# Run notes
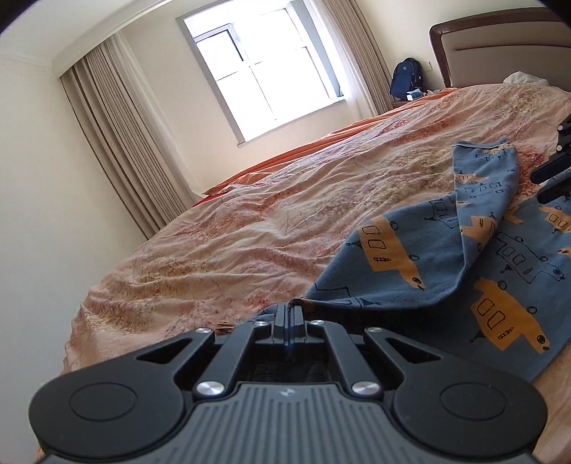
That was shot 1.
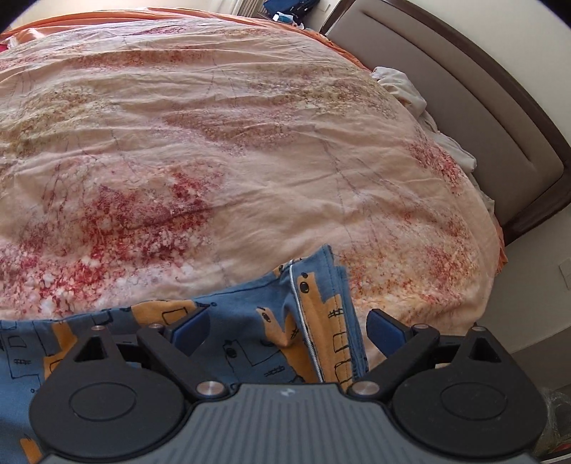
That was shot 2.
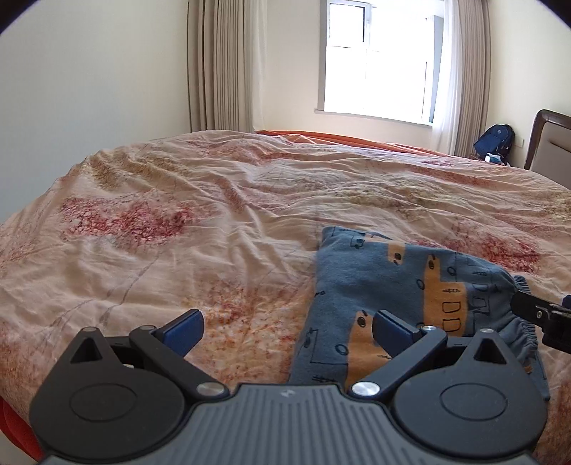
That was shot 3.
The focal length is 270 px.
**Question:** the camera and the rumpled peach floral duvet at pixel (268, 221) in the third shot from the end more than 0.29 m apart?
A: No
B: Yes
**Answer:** B

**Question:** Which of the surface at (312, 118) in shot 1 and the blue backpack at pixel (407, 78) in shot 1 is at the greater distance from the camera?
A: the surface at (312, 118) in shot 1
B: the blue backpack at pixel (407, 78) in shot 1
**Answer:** A

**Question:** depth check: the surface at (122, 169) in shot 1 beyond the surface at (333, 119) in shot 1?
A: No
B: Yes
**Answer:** A

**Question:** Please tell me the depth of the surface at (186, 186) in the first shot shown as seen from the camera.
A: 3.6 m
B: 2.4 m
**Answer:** B

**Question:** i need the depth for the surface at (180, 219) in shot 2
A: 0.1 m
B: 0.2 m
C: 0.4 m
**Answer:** B

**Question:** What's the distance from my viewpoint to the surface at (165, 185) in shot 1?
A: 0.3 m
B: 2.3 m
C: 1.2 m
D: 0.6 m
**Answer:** B

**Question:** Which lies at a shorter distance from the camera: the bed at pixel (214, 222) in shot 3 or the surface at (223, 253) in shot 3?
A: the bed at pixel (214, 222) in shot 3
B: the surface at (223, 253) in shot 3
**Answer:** B

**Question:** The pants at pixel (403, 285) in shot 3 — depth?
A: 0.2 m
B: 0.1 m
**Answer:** A

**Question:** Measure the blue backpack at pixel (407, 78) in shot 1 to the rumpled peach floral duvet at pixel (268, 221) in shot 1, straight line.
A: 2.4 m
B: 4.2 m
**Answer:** A

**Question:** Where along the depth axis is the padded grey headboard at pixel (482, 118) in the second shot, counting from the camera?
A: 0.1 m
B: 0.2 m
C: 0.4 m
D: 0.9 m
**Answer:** D

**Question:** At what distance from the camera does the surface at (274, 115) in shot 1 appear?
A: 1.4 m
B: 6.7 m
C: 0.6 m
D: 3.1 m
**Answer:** D

